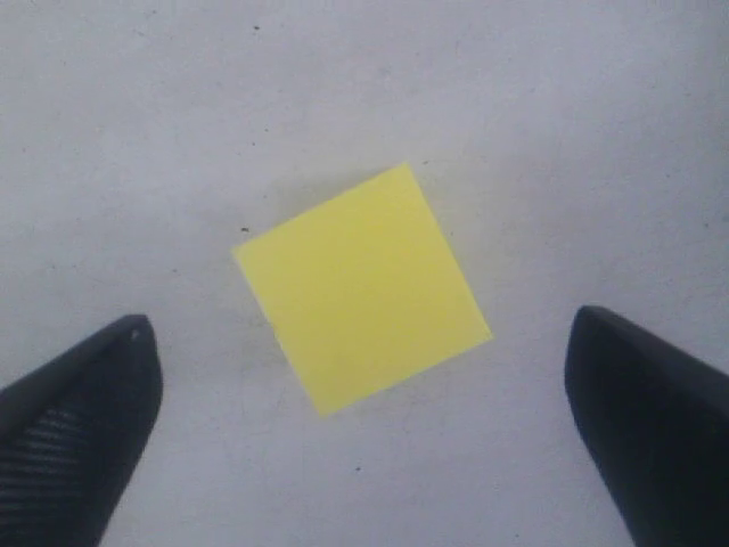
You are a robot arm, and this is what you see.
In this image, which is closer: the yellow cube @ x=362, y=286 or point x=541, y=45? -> the yellow cube @ x=362, y=286
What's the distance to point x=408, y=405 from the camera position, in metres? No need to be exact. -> about 0.23 meters
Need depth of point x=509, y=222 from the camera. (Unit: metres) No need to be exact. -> about 0.22 meters
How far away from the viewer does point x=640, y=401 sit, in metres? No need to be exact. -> about 0.09 meters
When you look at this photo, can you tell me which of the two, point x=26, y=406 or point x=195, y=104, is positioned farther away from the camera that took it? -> point x=195, y=104
